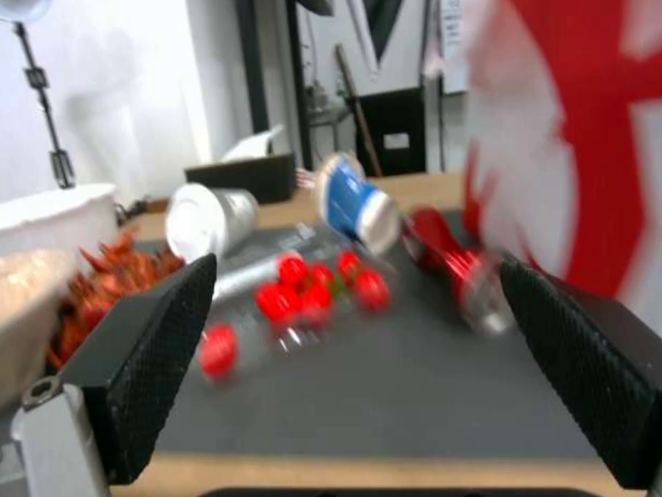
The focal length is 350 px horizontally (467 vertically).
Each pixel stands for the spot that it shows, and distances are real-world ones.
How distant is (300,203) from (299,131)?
0.757m

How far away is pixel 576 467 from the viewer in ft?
0.582

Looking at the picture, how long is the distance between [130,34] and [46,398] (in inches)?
36.43

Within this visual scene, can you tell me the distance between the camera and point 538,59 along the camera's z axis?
242 millimetres

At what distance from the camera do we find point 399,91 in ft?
8.407

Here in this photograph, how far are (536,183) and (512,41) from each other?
0.084 metres

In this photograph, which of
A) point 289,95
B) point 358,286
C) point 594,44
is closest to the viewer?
point 594,44

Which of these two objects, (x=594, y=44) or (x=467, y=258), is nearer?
(x=594, y=44)

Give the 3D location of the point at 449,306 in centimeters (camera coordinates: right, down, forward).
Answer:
(10.9, 4.0, 31.7)

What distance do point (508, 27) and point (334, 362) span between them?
240 millimetres

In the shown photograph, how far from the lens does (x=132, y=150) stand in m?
0.873

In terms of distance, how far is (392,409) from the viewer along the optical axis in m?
0.228

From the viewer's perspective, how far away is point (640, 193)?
0.183 meters

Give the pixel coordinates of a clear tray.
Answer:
(270, 279)

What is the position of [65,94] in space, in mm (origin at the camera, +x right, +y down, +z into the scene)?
(-683, -297, 874)

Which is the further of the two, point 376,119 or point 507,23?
point 376,119

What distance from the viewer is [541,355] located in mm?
101

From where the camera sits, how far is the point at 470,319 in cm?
27.7

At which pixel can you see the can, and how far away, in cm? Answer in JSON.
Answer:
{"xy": [452, 268], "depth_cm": 27.6}
